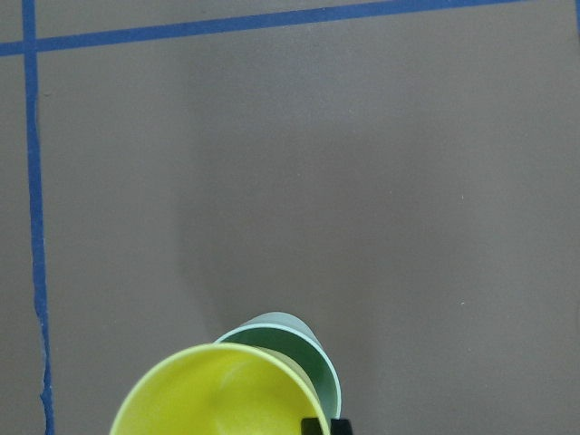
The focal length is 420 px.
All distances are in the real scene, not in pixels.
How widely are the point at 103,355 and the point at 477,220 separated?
0.29m

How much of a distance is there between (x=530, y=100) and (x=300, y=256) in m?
0.20

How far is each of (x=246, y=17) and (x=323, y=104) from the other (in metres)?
0.09

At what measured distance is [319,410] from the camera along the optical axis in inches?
6.16

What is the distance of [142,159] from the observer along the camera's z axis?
0.31m

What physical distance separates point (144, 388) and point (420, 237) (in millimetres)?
208

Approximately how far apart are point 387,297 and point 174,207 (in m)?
0.17

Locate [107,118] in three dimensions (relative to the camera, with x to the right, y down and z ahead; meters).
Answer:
(-0.136, -0.073, 0.310)

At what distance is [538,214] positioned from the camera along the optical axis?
29.6cm

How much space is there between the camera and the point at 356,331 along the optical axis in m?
0.30

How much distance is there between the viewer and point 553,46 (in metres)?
0.30

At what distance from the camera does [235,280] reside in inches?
11.89

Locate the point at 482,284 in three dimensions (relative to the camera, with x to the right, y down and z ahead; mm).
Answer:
(136, 48, 296)

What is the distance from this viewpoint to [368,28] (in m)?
0.30

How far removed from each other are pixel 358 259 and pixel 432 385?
10.2cm

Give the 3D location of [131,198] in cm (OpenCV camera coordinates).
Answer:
(-11.6, -1.3, 30.7)

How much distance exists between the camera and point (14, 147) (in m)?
0.31

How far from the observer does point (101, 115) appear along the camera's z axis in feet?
1.02
